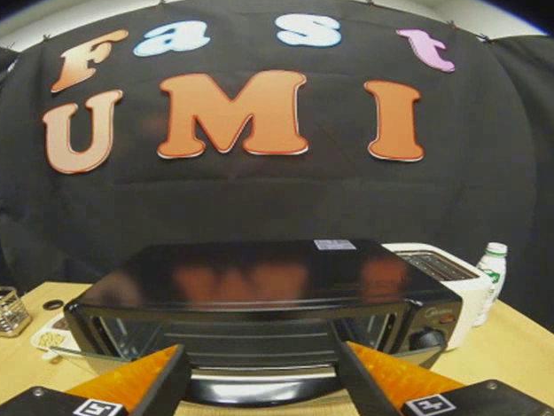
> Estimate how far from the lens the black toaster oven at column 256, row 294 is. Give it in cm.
24.4 cm
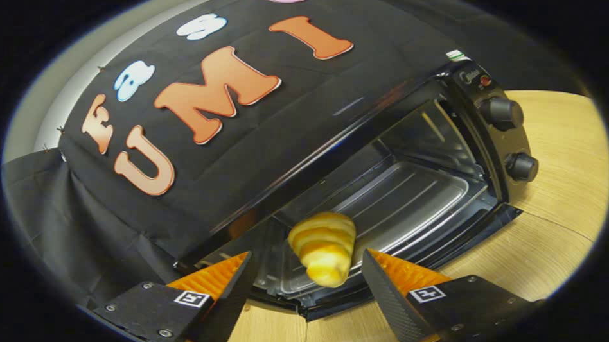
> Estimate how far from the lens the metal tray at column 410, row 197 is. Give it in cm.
22.2 cm
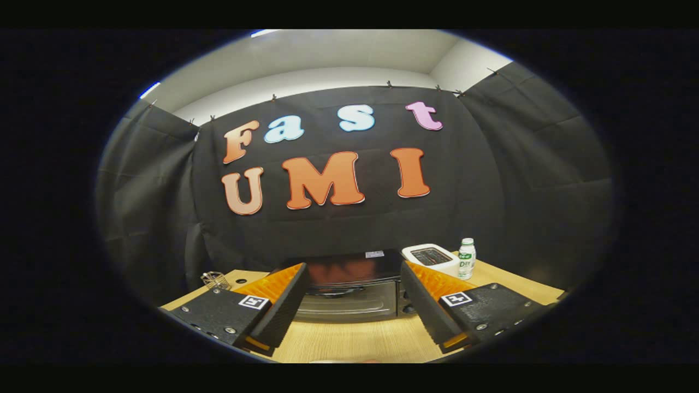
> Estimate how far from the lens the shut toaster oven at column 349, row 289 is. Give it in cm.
37.3 cm
